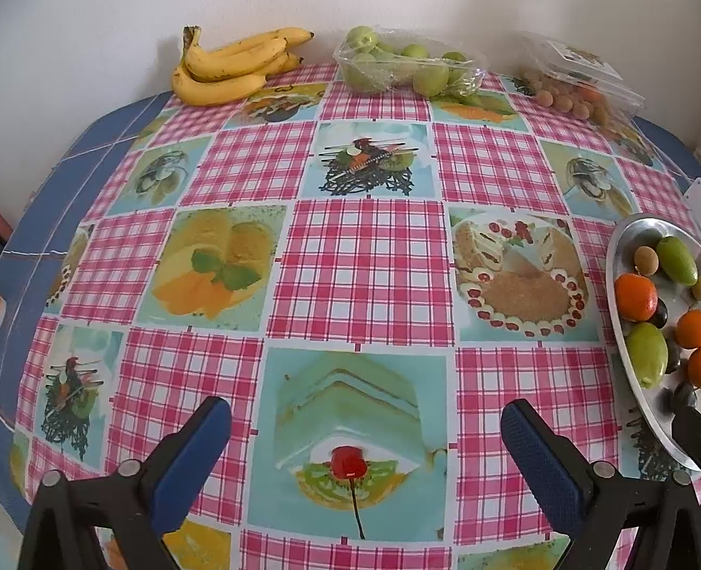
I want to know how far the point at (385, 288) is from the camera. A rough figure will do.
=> I'd estimate 0.22 m.
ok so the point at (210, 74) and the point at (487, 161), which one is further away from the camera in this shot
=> The point at (210, 74) is farther.
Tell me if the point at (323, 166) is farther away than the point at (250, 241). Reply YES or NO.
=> YES
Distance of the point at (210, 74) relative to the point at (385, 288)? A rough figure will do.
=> Approximately 0.40 m.
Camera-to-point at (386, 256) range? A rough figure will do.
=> About 0.23 m.
